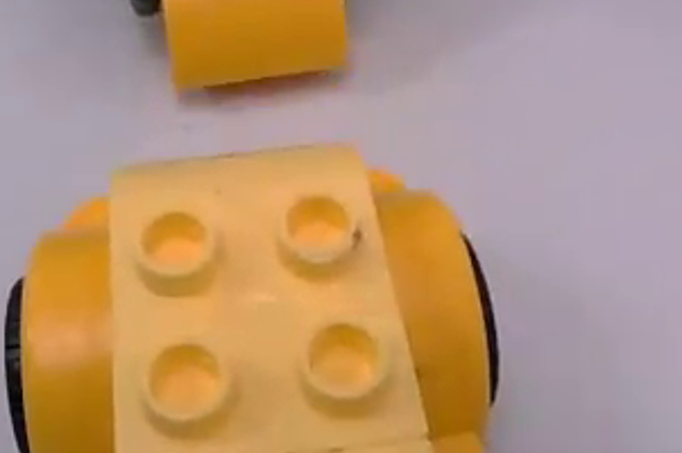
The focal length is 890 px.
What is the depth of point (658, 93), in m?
0.171
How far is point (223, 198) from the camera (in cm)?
10.8
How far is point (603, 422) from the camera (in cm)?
13.1
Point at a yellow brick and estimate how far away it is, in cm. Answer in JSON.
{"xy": [261, 347], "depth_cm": 9.6}
